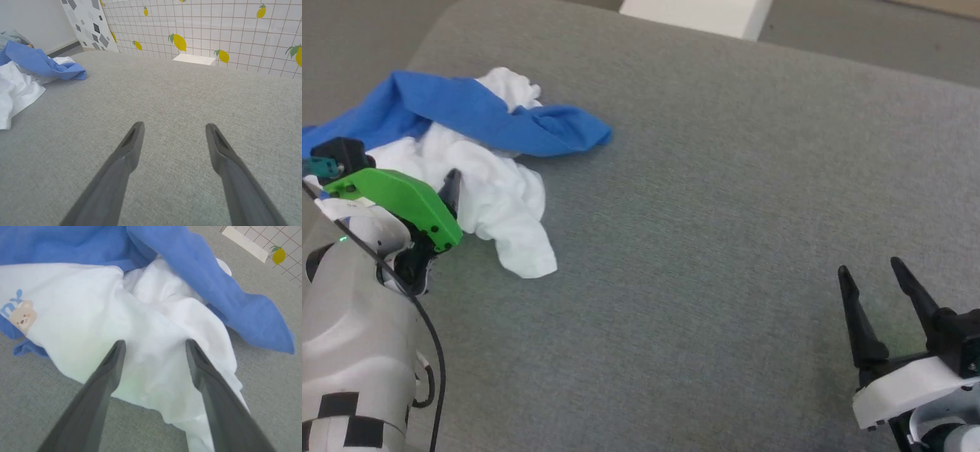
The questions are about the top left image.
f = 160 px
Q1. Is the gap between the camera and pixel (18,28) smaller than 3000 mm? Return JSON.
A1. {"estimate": true}

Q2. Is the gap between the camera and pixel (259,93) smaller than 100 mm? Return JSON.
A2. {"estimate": false}

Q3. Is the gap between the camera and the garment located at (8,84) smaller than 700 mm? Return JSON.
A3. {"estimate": true}

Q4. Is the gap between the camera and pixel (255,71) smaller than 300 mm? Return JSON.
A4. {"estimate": false}

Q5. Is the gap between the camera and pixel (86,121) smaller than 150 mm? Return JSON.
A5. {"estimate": false}

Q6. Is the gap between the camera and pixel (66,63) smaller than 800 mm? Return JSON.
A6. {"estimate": true}

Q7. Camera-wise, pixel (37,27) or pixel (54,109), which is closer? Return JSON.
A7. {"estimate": "pixel (54,109)"}

